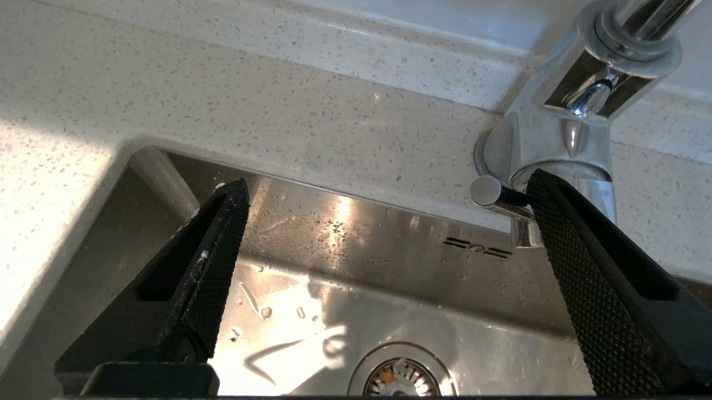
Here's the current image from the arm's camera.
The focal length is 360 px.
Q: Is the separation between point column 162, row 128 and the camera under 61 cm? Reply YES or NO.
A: YES
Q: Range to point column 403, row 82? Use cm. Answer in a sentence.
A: Along the camera's viewing axis, point column 403, row 82 is 30.0 cm out.
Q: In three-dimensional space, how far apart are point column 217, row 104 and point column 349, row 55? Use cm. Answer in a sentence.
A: The Euclidean distance from point column 217, row 104 to point column 349, row 55 measures 11.1 cm.
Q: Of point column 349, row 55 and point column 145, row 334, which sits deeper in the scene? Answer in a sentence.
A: Measured from the camera, the farther of point column 349, row 55 and point column 145, row 334 is point column 349, row 55.
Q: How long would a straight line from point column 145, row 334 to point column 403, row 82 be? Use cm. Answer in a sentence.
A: From point column 145, row 334 to point column 403, row 82 it is 27.4 cm.
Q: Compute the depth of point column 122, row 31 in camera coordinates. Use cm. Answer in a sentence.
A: From where the picture was taken, point column 122, row 31 is about 30.8 cm away.
